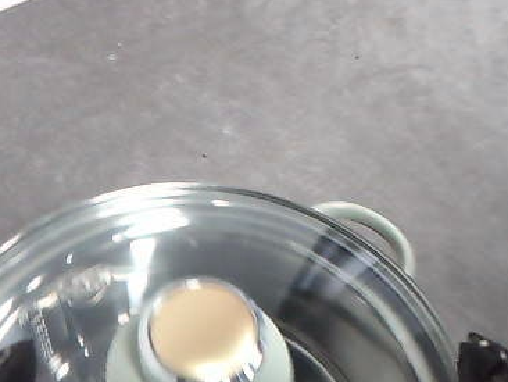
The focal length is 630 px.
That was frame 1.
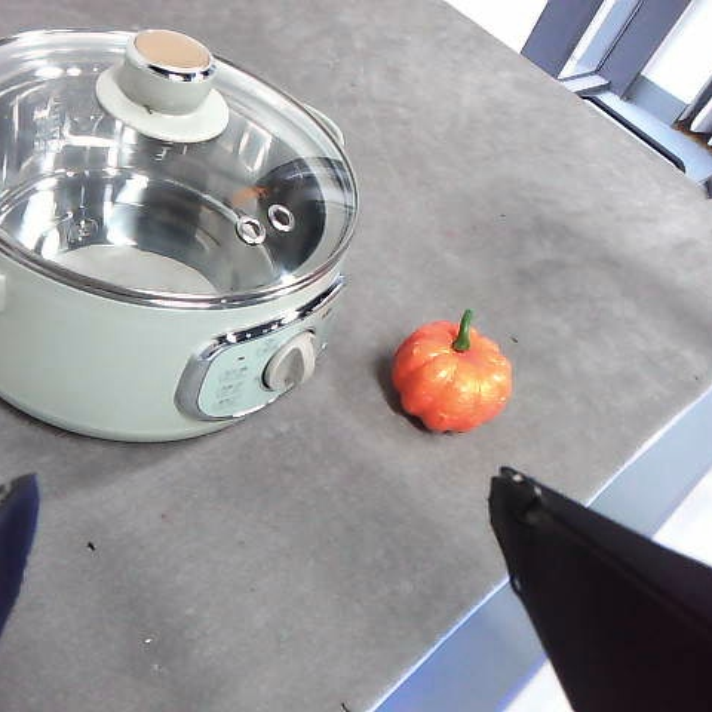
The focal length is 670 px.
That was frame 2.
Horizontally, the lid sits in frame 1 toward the right.
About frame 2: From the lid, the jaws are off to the right as seen in the photo.
